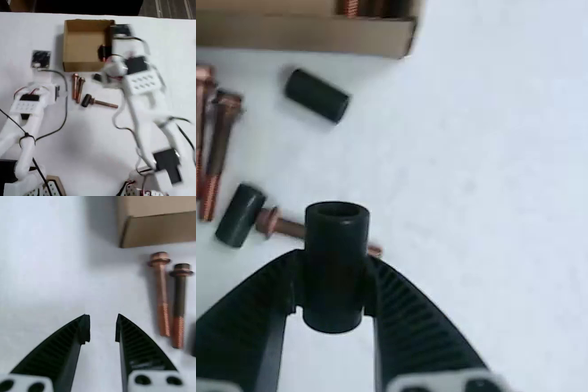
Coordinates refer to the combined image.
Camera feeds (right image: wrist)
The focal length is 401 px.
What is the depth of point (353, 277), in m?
0.125
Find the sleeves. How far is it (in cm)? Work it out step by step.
Position in the image: (317, 95)
Opposite edges: (287, 79), (345, 110)
Apparent span = √((345 − 287)² + (110 − 79)²) = 66 px
Actual span ≈ 3.6 cm
Distance from the camera = focal length × actual span ÷ apparent span = 401 × 3.6 ÷ 66 = 21.9 cm
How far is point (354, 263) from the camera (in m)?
0.124
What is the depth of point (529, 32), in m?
0.221
